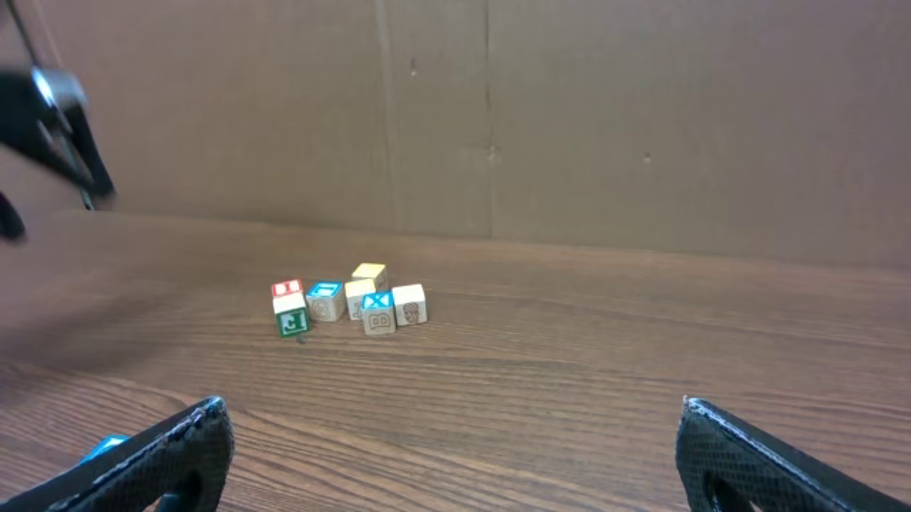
<question>How far is the blue-sided lion block located at x=328, y=305 from the end effector fingertips, in mm? A rough figure will do. Answer in a sentence.</question>
<answer>Measured from the fingertips, the blue-sided lion block located at x=328, y=305 is 399 millimetres away.</answer>
